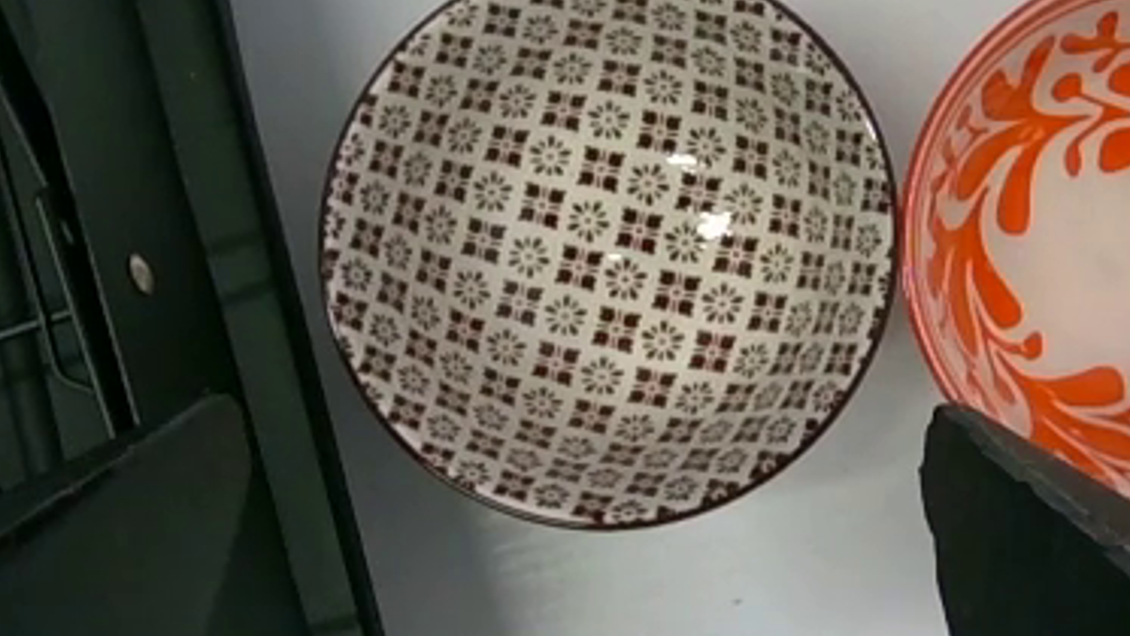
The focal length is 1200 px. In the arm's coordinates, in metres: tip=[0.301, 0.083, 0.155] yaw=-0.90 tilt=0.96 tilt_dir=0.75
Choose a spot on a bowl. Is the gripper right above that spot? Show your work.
Bowl: pixel (610, 228)
Going straight down, the gripper lands at: (656, 409)
Error right in the image: about -0.011 m
Error up in the image: about 0.039 m
Image right, in the arm's axes = (cos(yaw), sin(yaw)) = (cos(-0.90), sin(-0.90)) = (0.622, -0.783)
Image up, in the arm's axes = (-sin(yaw), cos(yaw)) = (0.783, 0.622)
Move = error right * image right + error up * image up = -0.011 * (0.622, -0.783) + 0.039 * (0.783, 0.622) = (0.024, 0.033) m
Target = tip + move = (0.301, 0.083) + (0.024, 0.033) = (0.325, 0.116) m
Length of the move = sqrt(0.024^2 + 0.033^2) = 0.041 m
Lined up (within 0.02 m)? 0.041 >= 0.02, so no
